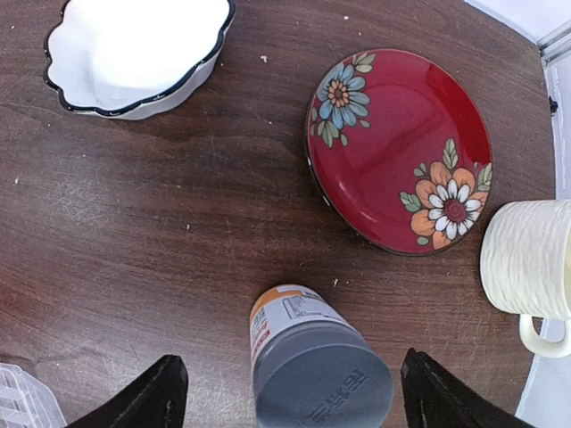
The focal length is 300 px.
Q1. Distance, please: fingertips to the red flowered plate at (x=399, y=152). Report lengths in m. Digits only.
A1. 0.174

Q2. Distance, please: fingertips to the cream mug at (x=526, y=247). Report lengths in m. Digits only.
A2. 0.190

